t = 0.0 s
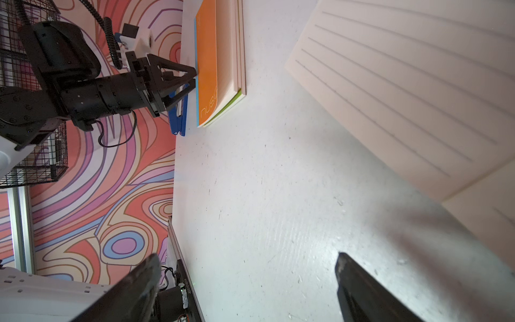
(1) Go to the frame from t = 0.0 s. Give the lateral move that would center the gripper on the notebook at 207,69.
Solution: left by 7.6 centimetres
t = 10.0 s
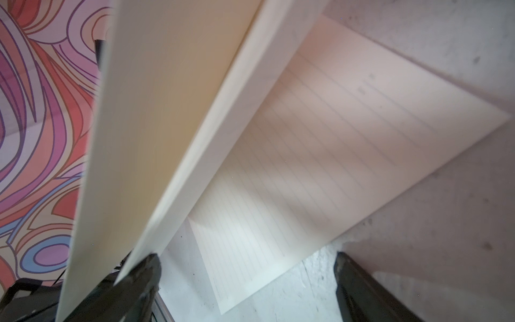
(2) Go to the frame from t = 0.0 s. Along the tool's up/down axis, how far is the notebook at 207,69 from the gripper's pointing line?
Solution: up by 8.0 centimetres
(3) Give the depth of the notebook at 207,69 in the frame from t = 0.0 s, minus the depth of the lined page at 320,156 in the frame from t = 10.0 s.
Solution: 20.6 centimetres
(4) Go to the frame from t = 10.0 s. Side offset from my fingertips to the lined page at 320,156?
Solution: right by 4.1 centimetres
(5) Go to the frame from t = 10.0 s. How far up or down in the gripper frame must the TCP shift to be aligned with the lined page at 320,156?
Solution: up by 4.3 centimetres
